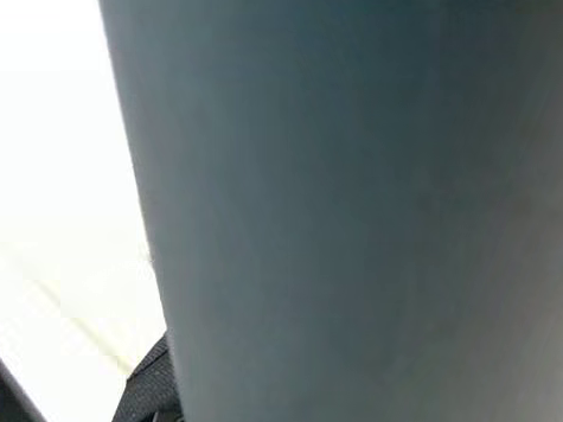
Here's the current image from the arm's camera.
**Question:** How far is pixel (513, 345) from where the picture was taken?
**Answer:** Around 1.9 inches.

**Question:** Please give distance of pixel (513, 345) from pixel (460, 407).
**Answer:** Best guess: 0.4 inches.

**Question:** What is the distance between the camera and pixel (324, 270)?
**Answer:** 1.8 inches or so.

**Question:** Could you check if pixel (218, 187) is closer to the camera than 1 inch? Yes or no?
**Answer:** no

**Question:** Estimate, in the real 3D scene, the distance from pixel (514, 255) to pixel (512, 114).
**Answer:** Around 0.5 inches, point to point.

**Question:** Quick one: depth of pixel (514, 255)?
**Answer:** Estimated at 1.8 inches.

